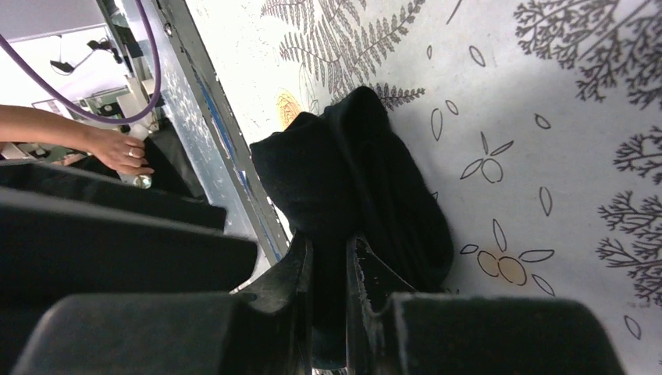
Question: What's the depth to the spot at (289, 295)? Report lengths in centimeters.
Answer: 7.4

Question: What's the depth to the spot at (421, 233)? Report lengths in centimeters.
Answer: 11.6

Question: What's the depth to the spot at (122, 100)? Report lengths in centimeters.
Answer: 94.0

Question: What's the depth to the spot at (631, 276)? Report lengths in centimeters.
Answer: 7.1

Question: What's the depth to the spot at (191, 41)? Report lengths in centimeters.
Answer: 30.1

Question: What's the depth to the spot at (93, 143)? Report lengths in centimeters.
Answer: 77.8

